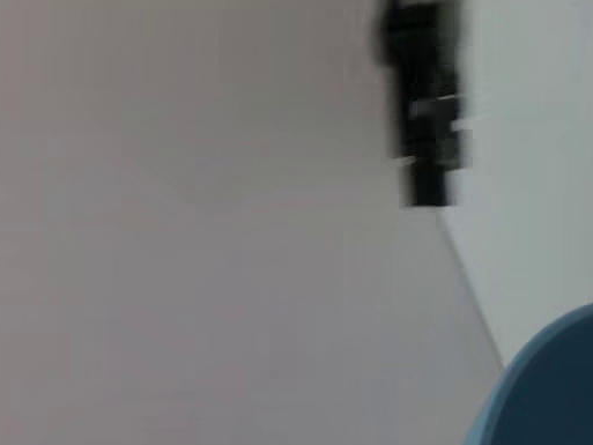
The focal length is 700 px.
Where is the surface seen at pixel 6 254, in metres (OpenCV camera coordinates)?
(-0.238, 0.027, 0.571)

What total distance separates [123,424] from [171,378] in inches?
1.95

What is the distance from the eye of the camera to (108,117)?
0.718 metres

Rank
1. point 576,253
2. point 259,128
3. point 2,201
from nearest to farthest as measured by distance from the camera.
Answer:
point 576,253, point 2,201, point 259,128

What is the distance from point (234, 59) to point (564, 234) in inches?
19.01

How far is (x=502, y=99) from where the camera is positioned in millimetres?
556

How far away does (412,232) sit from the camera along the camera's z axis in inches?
26.69

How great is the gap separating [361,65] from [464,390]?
1.468ft

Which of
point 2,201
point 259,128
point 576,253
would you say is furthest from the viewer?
point 259,128

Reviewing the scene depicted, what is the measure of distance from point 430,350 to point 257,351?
142 mm

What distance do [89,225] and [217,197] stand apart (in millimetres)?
122

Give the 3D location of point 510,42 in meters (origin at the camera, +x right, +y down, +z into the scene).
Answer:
(0.160, -0.136, 0.542)

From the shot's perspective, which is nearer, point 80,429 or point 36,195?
point 80,429

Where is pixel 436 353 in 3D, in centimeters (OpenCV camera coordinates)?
(11.3, 10.6, 58.2)

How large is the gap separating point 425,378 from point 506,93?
0.230 m

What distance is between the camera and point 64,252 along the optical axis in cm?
58.4

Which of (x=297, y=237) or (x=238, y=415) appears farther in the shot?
(x=297, y=237)

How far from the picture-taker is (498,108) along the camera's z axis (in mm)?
563

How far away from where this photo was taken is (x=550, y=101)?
1.602 ft

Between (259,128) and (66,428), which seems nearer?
(66,428)

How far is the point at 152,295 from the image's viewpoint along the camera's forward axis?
22.47 inches

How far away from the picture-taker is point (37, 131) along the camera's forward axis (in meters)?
0.684

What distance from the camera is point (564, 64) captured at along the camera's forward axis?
18.58 inches
